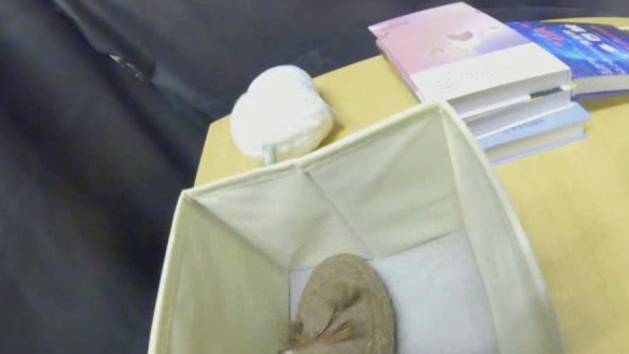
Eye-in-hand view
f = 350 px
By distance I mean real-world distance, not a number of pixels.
How distant is pixel (185, 187) from pixel (351, 91)? -> 43.9 cm
How far is pixel (70, 299) from pixel (0, 160)? -> 26.6 cm
camera to pixel (70, 299) longer than camera to pixel (351, 91)? Yes or no? -> no
Pixel (185, 187) is how far from the camera? -> 75.4 cm
Camera distance of pixel (560, 171)? -> 30.9 cm
What's the distance from my viewpoint to pixel (388, 69)? -> 54.5 cm
is pixel (0, 160) more distant from the lens than pixel (221, 71)
Yes or no? -> no
